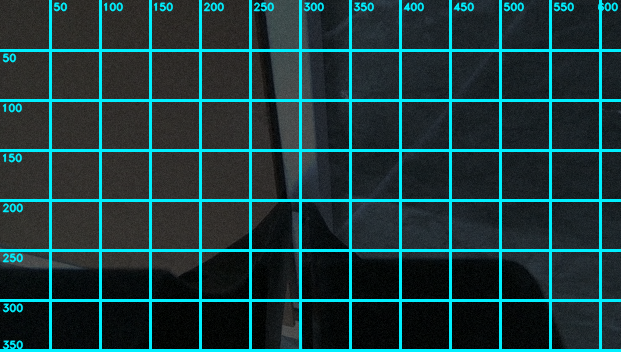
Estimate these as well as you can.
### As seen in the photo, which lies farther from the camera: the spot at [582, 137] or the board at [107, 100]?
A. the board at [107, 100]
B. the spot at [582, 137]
A

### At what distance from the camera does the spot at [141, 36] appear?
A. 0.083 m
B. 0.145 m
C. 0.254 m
B

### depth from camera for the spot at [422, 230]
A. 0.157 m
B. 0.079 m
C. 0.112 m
A

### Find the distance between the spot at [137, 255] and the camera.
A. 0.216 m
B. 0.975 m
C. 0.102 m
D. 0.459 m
A

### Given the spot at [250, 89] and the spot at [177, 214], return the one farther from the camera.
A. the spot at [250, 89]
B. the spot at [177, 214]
B

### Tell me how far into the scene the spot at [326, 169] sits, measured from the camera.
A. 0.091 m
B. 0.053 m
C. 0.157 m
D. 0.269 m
C

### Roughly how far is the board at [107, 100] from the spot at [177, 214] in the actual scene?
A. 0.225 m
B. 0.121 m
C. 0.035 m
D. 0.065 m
D

